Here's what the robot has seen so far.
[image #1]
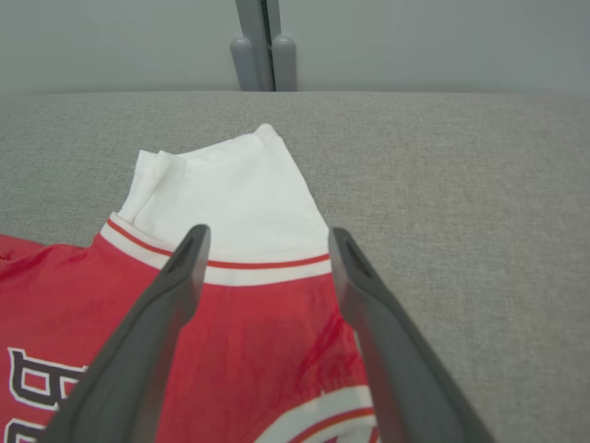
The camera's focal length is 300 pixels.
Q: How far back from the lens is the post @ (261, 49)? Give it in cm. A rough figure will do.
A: 50 centimeters
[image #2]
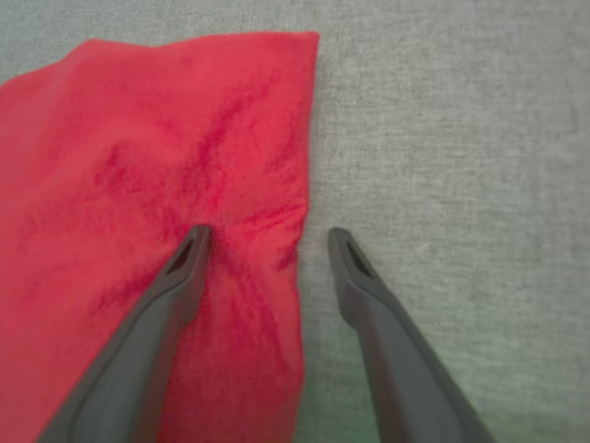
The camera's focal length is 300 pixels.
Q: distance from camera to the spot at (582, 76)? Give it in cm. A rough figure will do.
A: 10 centimeters
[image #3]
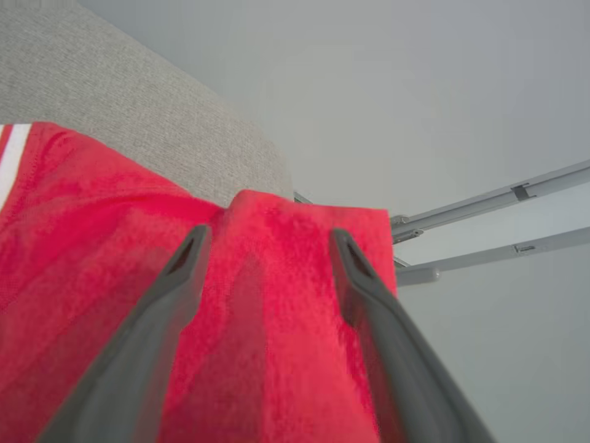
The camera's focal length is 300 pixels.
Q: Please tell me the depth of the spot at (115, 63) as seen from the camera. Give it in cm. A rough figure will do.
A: 21 centimeters
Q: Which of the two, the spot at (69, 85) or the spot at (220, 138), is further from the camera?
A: the spot at (220, 138)
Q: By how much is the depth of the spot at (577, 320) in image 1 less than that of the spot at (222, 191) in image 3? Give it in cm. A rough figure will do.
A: 7 centimeters
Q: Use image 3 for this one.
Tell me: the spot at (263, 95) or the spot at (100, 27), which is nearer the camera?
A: the spot at (100, 27)
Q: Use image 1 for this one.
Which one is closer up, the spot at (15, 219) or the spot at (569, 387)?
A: the spot at (569, 387)
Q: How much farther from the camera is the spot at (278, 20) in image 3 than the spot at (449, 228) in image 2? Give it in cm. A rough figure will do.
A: 35 centimeters
